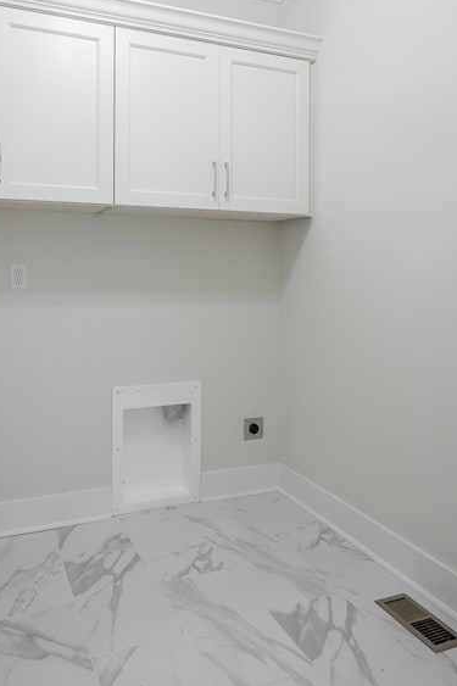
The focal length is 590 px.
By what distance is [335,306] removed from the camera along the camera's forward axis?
2.67 meters

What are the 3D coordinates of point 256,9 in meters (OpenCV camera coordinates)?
(0.15, -1.75, 2.92)

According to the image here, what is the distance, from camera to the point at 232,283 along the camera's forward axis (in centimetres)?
301

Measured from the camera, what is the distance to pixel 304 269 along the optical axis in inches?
114

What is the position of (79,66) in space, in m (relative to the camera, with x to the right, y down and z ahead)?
(-0.59, -1.10, 2.24)

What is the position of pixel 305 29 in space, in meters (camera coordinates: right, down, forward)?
(0.38, -1.53, 2.74)

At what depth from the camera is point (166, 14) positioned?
7.68ft

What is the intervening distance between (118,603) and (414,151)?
1.90 m

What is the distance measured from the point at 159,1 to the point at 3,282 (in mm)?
1542

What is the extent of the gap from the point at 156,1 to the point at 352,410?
6.97ft

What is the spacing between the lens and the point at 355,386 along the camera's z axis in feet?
8.46

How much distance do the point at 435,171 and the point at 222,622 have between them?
167 cm

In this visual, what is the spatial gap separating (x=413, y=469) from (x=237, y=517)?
924 millimetres

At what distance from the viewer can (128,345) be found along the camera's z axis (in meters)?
2.81

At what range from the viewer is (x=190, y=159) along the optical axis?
248cm

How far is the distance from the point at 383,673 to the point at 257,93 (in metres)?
2.21

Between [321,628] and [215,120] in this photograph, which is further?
[215,120]

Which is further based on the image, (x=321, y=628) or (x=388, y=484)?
(x=388, y=484)

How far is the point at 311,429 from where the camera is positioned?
115 inches

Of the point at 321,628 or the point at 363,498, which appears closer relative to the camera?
the point at 321,628

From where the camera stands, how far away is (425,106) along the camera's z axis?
6.73ft
